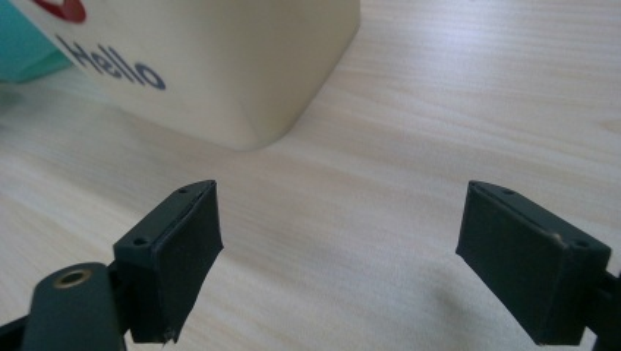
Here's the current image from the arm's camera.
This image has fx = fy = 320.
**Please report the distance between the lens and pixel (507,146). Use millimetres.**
About 147 mm.

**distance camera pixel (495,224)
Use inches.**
The camera is 3.2 in from pixel (495,224).

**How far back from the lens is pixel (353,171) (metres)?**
About 0.156 m from the camera.

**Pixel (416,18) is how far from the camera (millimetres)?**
It's 212 mm away.

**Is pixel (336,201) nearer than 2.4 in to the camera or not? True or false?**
False.

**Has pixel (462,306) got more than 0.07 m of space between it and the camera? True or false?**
True.

